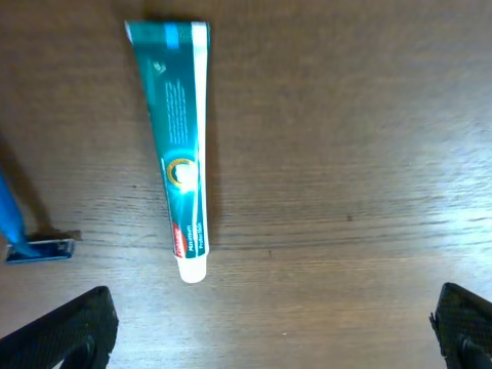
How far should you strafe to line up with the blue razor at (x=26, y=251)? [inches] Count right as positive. -5.9
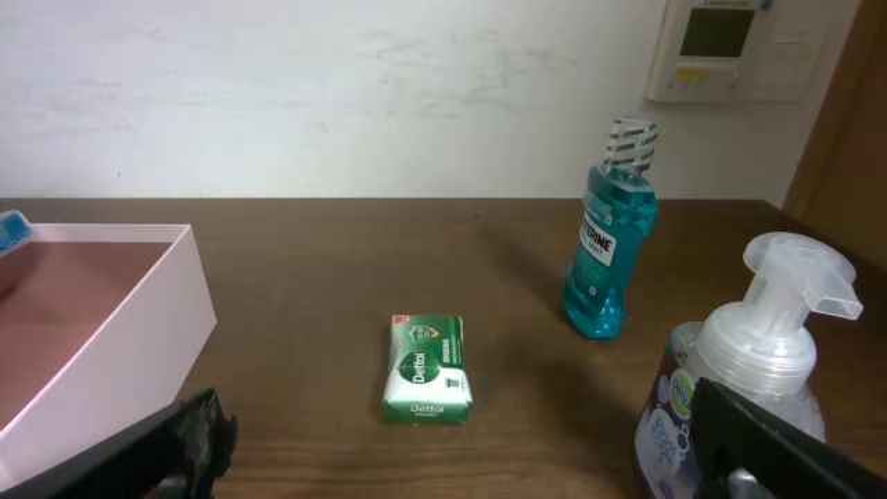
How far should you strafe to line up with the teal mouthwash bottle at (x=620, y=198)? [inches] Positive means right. +5.1
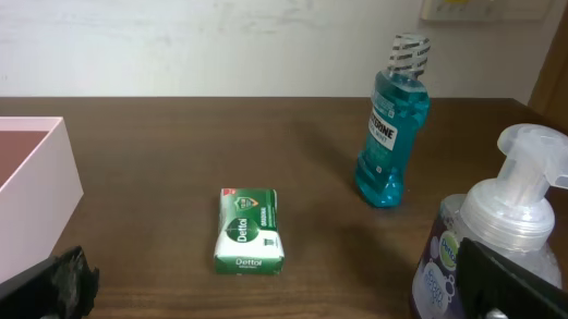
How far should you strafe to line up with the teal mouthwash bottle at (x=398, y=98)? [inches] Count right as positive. +5.1
